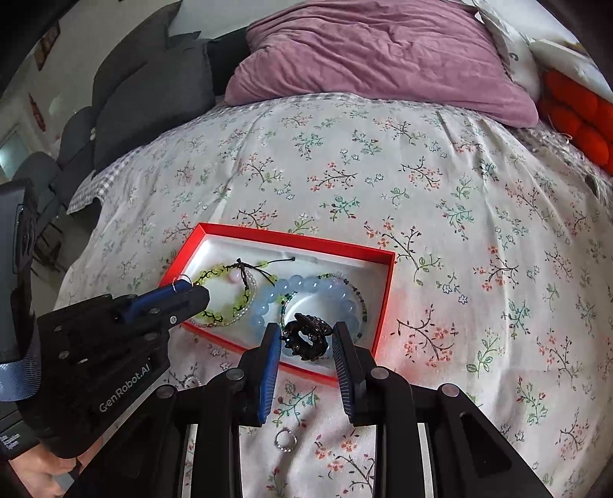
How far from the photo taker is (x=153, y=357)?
0.084m

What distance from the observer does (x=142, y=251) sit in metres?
0.287

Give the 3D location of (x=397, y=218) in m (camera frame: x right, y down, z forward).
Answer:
(0.094, -0.053, 0.231)

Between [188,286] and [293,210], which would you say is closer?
[188,286]

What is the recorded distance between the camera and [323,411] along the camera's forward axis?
0.153m

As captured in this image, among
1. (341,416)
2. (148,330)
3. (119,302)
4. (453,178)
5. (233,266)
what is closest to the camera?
(148,330)

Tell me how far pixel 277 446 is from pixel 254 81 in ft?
2.224

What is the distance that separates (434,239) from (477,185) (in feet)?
0.388

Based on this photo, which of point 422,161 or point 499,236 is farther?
point 422,161

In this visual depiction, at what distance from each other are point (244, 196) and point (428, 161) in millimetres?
248

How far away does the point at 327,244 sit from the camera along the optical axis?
173mm

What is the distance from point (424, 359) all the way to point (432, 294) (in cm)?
5.8

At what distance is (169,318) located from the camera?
11.8cm

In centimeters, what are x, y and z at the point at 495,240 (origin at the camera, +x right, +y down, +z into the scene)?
(20.1, -3.1, 19.3)

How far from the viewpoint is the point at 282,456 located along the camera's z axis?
13.7cm

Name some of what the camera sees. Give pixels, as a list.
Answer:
- black ring (307,337)
- silver ring (285,439)
- blue bracelet (264,307)

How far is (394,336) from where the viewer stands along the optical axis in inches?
6.95

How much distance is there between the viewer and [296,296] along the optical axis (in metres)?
0.174
